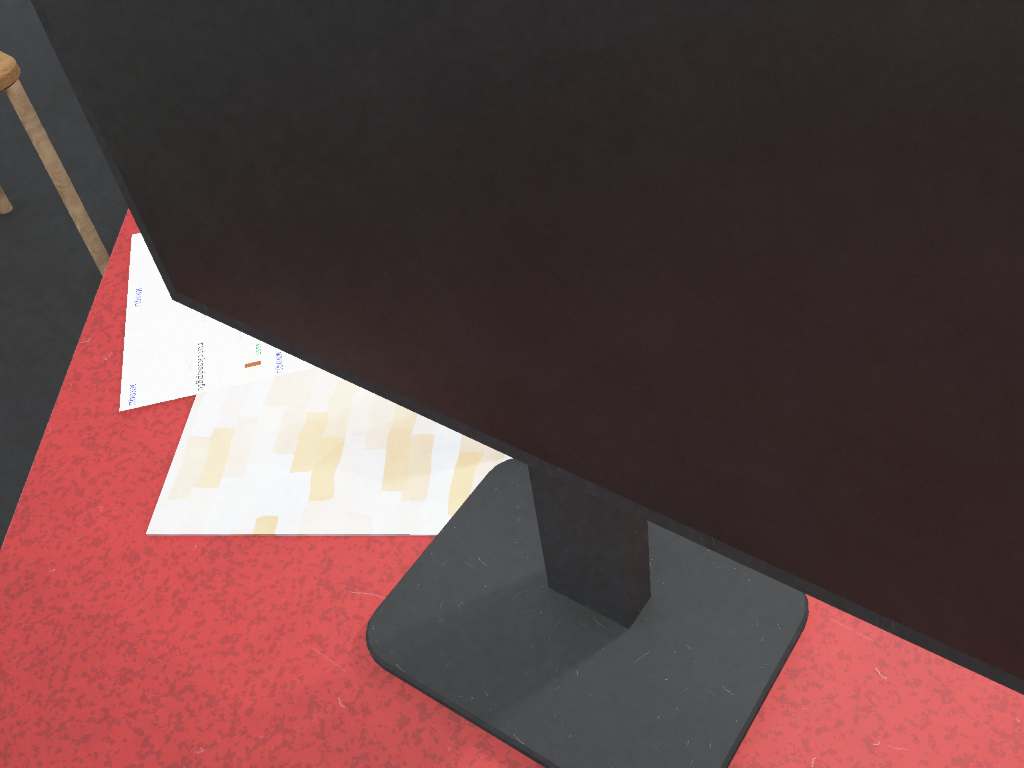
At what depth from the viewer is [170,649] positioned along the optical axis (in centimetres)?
66.6

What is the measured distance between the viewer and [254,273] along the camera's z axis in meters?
0.573

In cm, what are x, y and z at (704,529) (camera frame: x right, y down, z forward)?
(8.6, 6.5, 48.9)

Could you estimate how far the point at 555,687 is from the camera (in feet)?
1.991

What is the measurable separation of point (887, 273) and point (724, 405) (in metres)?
0.103

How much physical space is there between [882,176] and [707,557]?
0.379 meters

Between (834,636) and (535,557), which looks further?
(535,557)

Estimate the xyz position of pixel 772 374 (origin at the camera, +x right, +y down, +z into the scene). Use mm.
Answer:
(93, -3, 393)

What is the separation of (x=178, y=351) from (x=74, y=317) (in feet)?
4.416

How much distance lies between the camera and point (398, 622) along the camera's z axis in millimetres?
646

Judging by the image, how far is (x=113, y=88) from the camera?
20.75 inches

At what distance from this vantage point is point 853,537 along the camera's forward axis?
1.410 ft

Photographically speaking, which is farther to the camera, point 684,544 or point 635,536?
point 684,544

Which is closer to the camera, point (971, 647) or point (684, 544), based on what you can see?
point (971, 647)

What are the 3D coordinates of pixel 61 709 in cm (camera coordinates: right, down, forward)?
(-26.6, 19.2, 64.7)

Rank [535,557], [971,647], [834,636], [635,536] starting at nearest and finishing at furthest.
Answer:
[971,647]
[635,536]
[834,636]
[535,557]

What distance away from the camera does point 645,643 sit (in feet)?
2.029

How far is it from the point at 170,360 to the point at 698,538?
1.609ft

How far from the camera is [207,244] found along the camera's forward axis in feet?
1.908

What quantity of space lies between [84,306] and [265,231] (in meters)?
1.689

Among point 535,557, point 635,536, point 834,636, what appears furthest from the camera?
point 535,557

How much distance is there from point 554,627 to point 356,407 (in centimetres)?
23.6

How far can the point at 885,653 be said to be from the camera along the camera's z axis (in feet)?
2.003
